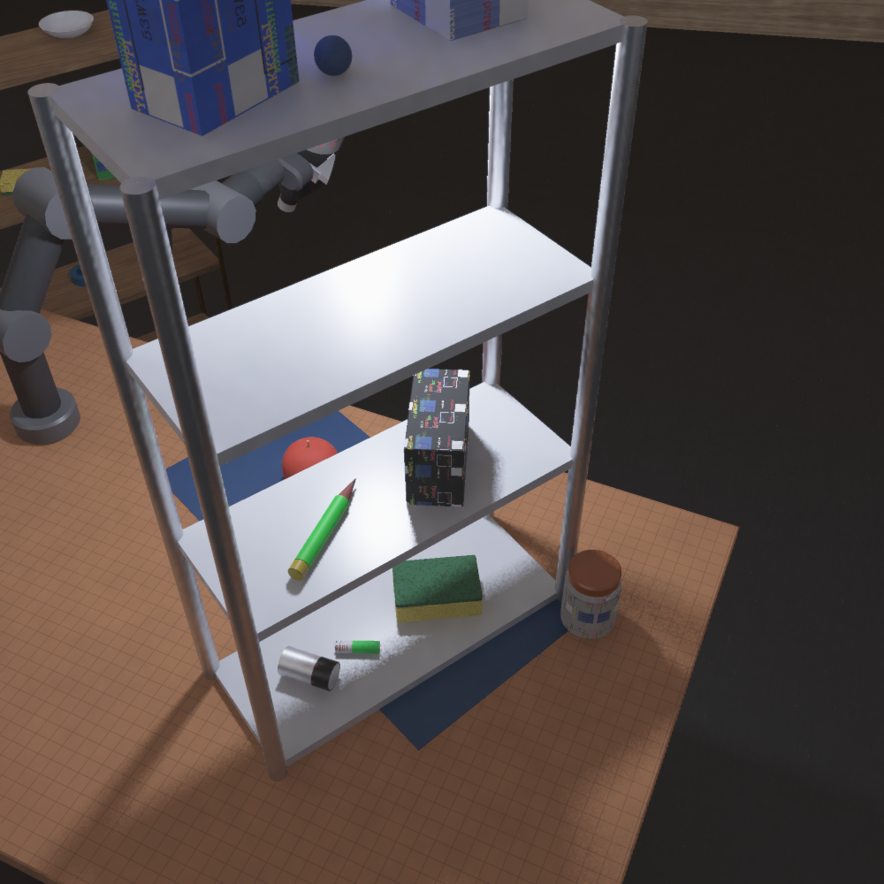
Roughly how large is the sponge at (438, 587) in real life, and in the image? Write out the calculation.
Physical span ≈ 9.9 cm
Edge pixels: (394, 592), (480, 584)
Span in pixels = sqrt((480 - 394)^2 + (592 - 584)^2) = 86 px
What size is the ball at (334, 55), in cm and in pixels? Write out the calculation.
Physical span ≈ 2.4 cm
Edge pixels: (314, 55), (351, 55)
Span in pixels = 351 - 314 = 37 px
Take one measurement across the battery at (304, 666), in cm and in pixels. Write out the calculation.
Physical span ≈ 6.6 cm
Edge pixels: (280, 658), (337, 677)
Span in pixels = sqrt((337 - 280)^2 + (677 - 658)^2) = 60 px
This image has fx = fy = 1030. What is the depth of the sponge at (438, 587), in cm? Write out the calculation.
Depth = focal length * physical span / span in pixels = 1030 * 9.9 / 86 = 118.6 cm
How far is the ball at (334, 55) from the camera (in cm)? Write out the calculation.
Depth = focal length * physical span / span in pixels = 1030 * 2.4 / 37 = 66.8 cm
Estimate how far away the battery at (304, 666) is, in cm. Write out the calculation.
Depth = focal length * physical span / span in pixels = 1030 * 6.6 / 60 = 113.3 cm
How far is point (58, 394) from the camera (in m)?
1.439
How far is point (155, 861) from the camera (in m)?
1.014
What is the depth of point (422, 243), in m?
0.956
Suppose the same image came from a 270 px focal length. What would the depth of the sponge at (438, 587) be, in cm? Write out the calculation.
Depth = focal length * physical span / span in pixels = 270 * 9.9 / 86 = 31.1 cm
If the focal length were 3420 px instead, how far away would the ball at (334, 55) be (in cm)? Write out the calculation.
Depth = focal length * physical span / span in pixels = 3420 * 2.4 / 37 = 221.8 cm
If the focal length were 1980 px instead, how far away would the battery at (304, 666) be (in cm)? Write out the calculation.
Depth = focal length * physical span / span in pixels = 1980 * 6.6 / 60 = 217.8 cm
